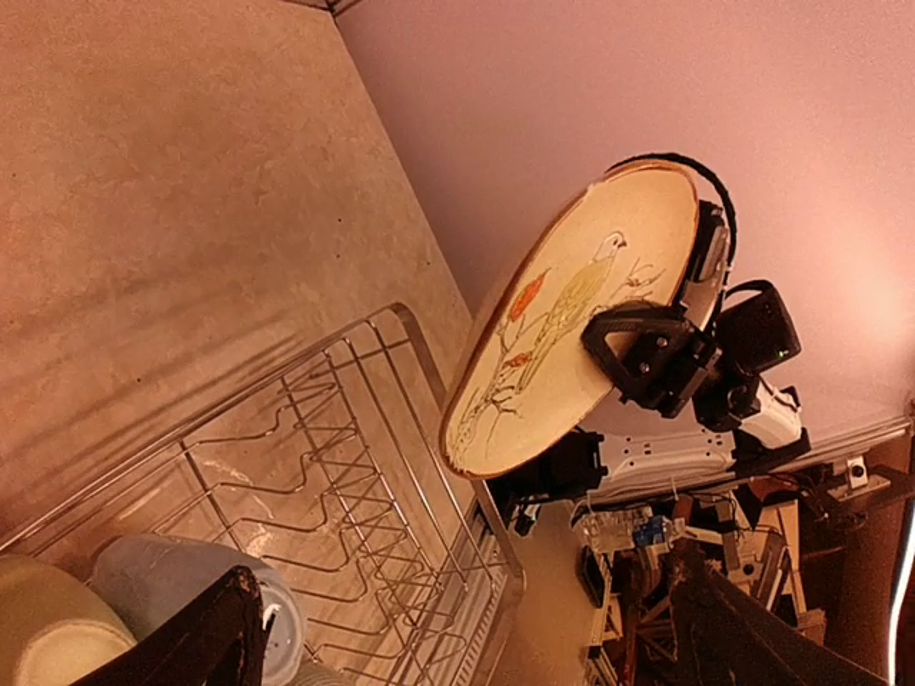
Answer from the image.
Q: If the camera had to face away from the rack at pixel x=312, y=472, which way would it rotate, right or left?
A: right
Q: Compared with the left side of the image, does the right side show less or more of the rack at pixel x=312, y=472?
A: less
